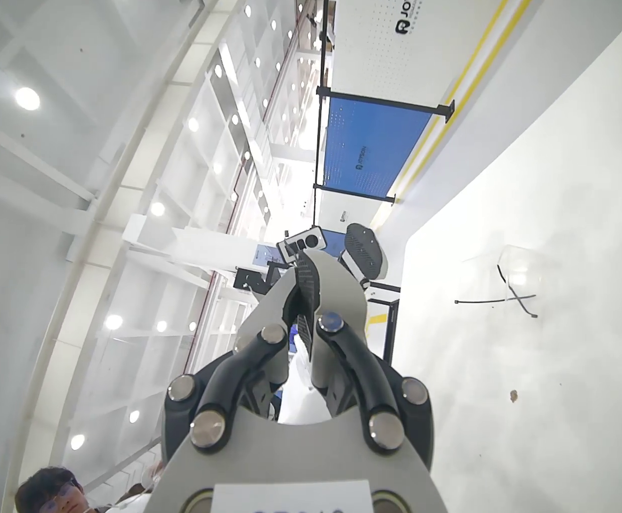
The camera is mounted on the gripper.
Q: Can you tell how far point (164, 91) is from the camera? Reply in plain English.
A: From the lens, point (164, 91) is about 2.82 m away.
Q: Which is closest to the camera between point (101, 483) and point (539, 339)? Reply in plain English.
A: Of point (539, 339) and point (101, 483), the one nearer the lens is point (539, 339).
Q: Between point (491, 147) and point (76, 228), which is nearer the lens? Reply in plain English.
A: Of point (76, 228) and point (491, 147), the one in front from the camera's view is point (491, 147).
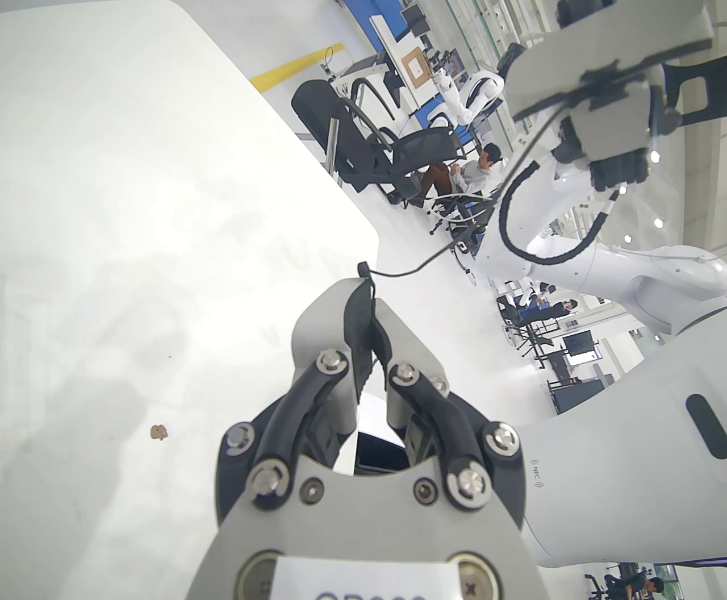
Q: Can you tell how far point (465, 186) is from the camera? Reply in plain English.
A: From the lens, point (465, 186) is about 3.24 m away.
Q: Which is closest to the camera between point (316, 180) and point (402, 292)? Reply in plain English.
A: Of point (402, 292) and point (316, 180), the one nearer the lens is point (316, 180).
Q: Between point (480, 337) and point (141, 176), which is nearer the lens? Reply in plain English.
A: Of point (141, 176) and point (480, 337), the one in front from the camera's view is point (141, 176).
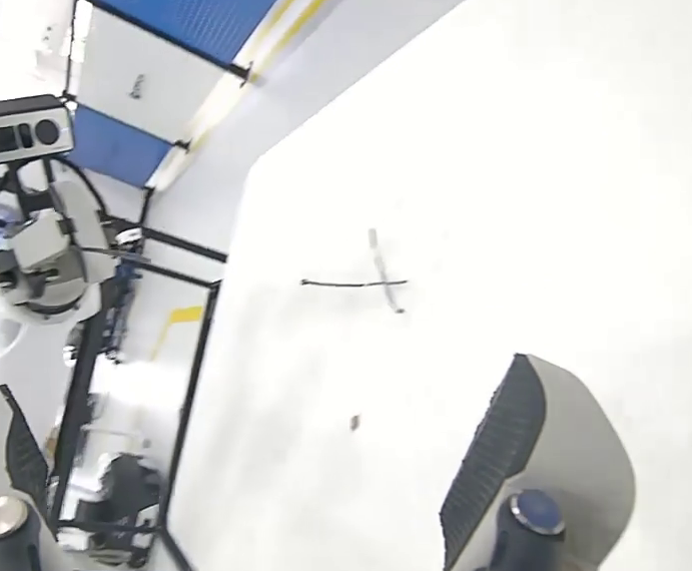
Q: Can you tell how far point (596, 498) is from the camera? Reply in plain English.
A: From the lens, point (596, 498) is about 0.08 m away.
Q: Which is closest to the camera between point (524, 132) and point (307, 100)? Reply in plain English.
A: Of point (307, 100) and point (524, 132), the one nearer the lens is point (524, 132).
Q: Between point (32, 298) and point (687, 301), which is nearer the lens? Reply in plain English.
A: Of point (687, 301) and point (32, 298), the one in front from the camera's view is point (687, 301).
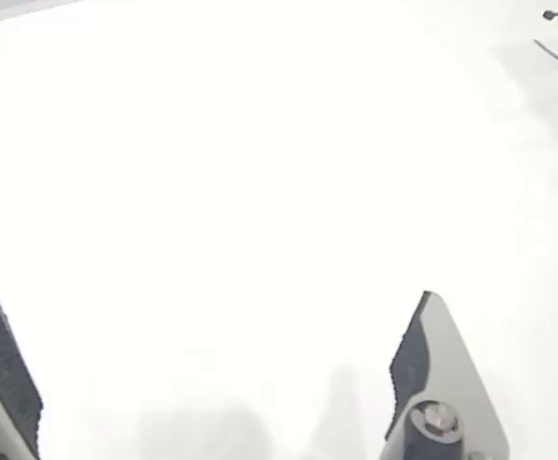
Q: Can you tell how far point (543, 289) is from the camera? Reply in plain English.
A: From the lens, point (543, 289) is about 0.21 m away.
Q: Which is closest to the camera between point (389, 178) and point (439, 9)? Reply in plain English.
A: Of point (439, 9) and point (389, 178), the one nearer the lens is point (389, 178).
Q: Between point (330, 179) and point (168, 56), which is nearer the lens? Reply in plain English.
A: Of point (168, 56) and point (330, 179), the one in front from the camera's view is point (330, 179).
